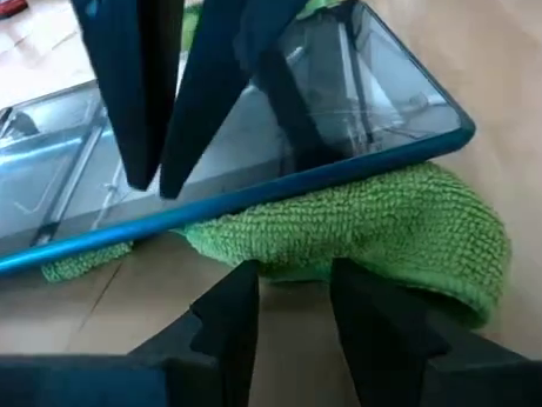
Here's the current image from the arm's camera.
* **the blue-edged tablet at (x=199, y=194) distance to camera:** 5 inches
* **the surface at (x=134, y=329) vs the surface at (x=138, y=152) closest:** the surface at (x=138, y=152)
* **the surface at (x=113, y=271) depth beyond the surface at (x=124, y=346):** 1 inch
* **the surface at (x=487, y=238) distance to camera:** 4 inches
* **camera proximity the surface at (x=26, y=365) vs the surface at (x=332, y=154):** the surface at (x=26, y=365)
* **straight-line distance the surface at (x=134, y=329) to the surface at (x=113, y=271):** 1 inch
